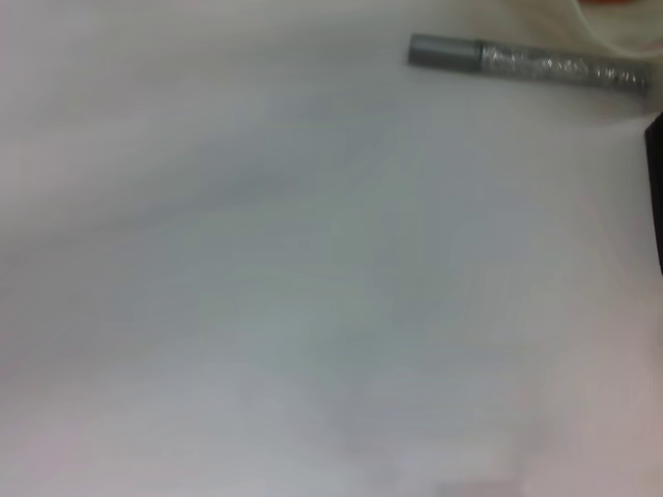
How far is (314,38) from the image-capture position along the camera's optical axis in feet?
1.004

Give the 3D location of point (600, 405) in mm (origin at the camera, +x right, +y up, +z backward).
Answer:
(100, -59, -241)

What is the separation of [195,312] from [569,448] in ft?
0.498

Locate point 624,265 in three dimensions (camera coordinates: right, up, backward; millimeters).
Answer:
(119, -7, -264)

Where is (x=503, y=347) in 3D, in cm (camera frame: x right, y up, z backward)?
(6.5, -3.9, -24.9)

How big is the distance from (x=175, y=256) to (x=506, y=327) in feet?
0.452

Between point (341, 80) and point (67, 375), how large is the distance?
174 millimetres

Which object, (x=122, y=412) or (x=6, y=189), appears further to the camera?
(x=6, y=189)

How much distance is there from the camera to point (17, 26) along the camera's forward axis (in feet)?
0.995

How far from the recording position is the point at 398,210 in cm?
27.1

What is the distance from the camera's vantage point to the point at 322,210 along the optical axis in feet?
0.885

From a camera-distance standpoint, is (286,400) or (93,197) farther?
(93,197)

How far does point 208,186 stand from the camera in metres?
0.273

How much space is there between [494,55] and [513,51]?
0.011m

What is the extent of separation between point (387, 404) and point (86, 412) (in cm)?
11.2

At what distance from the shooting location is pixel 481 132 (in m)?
0.287

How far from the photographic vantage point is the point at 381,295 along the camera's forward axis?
25.5 cm

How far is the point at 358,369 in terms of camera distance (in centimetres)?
24.4

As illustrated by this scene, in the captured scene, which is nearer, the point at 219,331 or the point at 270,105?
the point at 219,331

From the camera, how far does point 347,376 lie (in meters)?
0.243

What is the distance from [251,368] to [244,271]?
1.57 inches
